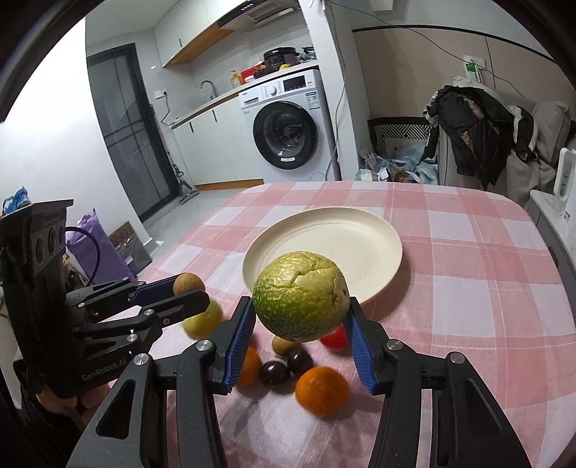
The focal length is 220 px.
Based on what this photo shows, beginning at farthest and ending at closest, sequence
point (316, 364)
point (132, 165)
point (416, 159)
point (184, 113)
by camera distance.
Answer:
1. point (184, 113)
2. point (132, 165)
3. point (416, 159)
4. point (316, 364)

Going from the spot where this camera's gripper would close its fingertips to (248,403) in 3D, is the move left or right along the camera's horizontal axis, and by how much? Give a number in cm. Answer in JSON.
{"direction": "left", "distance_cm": 4.5}

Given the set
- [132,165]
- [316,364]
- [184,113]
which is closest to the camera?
[316,364]

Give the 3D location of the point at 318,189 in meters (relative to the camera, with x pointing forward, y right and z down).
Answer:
(0.487, 0.046, -0.132)

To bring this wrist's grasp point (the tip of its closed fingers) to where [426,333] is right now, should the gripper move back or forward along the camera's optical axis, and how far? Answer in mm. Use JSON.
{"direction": "forward", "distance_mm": 44}

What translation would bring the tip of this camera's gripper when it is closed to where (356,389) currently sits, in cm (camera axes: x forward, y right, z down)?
(2.3, 4.7, 8.2)

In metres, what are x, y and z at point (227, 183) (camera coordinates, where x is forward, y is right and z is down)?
(2.267, -0.774, -0.713)

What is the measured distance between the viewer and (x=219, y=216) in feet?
1.670

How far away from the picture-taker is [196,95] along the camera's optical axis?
2.325 metres

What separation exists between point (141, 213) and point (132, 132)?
992 millimetres

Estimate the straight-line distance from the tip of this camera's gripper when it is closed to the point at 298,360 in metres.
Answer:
0.069

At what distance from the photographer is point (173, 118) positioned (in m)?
2.160

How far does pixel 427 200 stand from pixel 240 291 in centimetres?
35.4

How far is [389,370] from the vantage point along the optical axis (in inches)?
2.58

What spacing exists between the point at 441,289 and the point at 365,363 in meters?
0.189

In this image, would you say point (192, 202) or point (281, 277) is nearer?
point (281, 277)

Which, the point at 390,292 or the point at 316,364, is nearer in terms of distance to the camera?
the point at 316,364

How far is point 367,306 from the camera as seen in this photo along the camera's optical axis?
0.720ft

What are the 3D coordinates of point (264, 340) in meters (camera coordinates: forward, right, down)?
(0.216, -0.036, 0.096)

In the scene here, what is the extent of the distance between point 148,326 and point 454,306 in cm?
26.9

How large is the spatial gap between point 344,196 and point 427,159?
57.49 inches

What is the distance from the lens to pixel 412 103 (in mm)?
1681

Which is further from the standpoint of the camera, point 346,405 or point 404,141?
point 404,141

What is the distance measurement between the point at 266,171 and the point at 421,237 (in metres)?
1.715

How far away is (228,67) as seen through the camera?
202.2cm

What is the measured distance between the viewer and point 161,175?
223.7cm

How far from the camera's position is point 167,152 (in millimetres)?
2217
